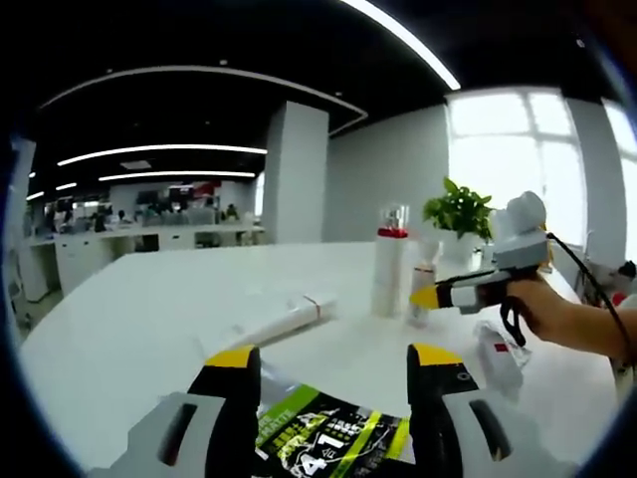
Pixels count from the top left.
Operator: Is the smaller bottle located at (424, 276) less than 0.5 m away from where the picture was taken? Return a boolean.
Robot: True
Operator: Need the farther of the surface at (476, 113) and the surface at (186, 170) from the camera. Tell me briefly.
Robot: The surface at (186, 170), by depth.
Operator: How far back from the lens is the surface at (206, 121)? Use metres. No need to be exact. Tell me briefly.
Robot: 2.8 m from the camera.
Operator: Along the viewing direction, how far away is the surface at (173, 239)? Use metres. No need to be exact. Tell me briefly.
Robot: 1.7 m from the camera.
